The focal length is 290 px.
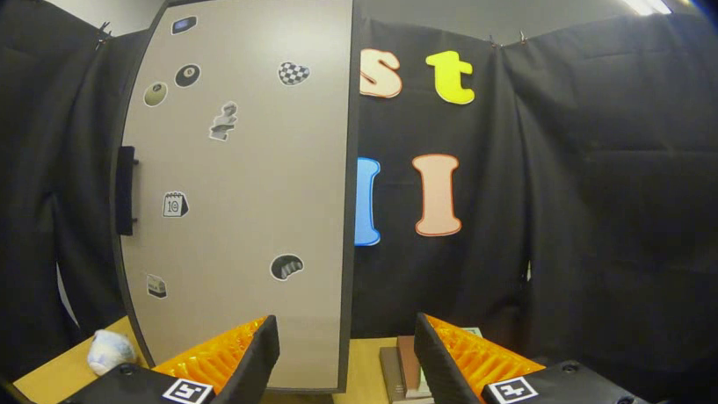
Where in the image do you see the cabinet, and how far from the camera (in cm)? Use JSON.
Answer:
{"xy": [239, 188], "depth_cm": 36.5}

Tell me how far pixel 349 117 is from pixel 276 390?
54.7cm

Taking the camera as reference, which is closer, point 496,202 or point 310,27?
point 310,27

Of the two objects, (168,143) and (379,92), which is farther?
(379,92)

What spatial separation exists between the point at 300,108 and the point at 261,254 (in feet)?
0.793

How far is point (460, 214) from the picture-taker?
1048mm

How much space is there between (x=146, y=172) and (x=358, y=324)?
975 millimetres

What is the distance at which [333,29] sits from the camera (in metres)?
0.373

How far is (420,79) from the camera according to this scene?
109.7 centimetres

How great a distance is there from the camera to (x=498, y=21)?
1.000m

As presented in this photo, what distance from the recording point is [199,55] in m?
0.339

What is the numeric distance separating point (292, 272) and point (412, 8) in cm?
158.1

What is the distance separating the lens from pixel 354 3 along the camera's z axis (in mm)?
376

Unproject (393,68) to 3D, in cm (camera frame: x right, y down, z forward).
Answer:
(15.5, -65.2, 108.9)

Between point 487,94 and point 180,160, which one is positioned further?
point 487,94

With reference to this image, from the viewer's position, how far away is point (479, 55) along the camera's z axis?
3.494 feet

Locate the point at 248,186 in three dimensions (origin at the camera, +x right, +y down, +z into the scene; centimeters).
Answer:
(-15.3, -2.4, 36.7)

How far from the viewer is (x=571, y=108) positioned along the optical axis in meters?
0.667
